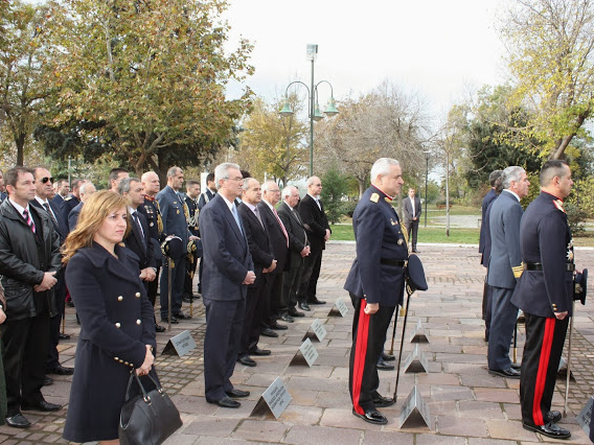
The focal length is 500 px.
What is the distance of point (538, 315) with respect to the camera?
3.85m

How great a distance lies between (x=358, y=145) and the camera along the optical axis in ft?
127

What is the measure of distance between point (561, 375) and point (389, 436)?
2445 millimetres

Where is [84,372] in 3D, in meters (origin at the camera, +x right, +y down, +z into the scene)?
(-1.14, 0.80, 2.69)

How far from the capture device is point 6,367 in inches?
159

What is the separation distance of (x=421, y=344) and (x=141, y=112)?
1413 cm

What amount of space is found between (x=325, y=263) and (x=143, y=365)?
483 inches

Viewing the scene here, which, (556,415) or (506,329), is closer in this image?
(556,415)

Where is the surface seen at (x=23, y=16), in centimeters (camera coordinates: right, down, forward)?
(-955, -722, 1762)

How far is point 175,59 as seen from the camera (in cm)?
1742

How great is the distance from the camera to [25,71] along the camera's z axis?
26.7m

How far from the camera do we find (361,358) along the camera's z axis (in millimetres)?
4108

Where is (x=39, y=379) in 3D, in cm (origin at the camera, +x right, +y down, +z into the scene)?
(-223, 136, 436)

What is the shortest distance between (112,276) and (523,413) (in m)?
3.31

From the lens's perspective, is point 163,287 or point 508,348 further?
point 163,287

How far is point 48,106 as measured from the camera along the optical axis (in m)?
25.3

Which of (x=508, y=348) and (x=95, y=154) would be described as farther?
(x=95, y=154)

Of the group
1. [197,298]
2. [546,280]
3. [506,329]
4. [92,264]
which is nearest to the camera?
[92,264]

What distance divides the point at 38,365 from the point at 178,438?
1.48 meters

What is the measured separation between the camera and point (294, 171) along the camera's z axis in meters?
47.1

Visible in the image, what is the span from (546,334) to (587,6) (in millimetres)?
20061

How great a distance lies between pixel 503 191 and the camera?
5.26 meters

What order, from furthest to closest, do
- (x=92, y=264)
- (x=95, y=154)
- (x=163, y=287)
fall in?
(x=95, y=154), (x=163, y=287), (x=92, y=264)
